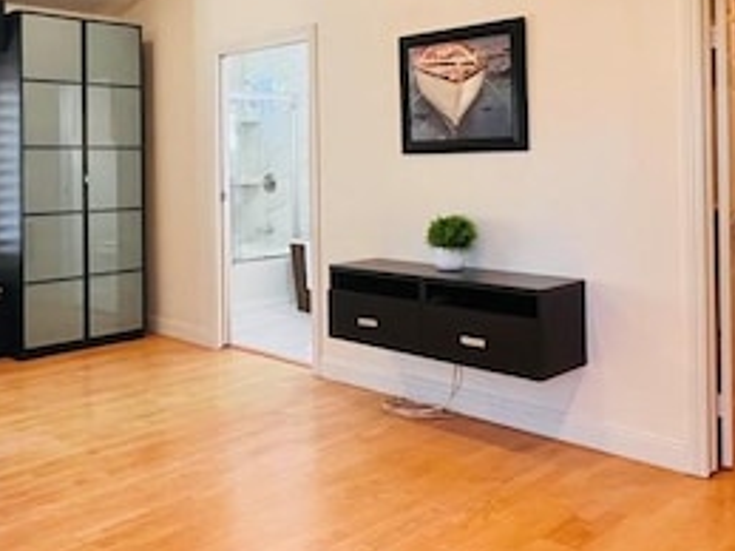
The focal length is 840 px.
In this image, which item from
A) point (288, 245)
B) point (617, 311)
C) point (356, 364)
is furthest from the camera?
point (288, 245)

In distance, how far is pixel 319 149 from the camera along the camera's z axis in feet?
16.0

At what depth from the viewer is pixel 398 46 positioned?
4.43m

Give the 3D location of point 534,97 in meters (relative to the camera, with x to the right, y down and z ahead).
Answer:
(0.74, -0.82, 3.97)

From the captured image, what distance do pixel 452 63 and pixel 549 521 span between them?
219 centimetres

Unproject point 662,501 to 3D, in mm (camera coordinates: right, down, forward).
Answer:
(1067, 827, 3398)

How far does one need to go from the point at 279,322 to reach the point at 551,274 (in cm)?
314

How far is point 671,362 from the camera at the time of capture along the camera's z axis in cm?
371

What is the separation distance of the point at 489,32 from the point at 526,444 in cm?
191

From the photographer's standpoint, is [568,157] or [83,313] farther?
[83,313]

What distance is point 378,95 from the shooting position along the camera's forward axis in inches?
180

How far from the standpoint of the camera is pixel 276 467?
3599mm

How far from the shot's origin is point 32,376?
4.98m

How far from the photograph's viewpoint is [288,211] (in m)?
7.75

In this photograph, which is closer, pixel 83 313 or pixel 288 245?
pixel 83 313

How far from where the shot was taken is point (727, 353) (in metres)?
3.79

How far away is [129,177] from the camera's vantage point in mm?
5954

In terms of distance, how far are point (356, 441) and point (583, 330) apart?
1.12 meters

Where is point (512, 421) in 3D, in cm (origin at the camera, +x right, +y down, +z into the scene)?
(66, 68, 422)

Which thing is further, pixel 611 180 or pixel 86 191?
pixel 86 191

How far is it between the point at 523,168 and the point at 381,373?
142cm

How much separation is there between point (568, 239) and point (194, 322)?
2943 millimetres

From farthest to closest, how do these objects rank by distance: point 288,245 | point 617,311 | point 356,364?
point 288,245 > point 356,364 > point 617,311
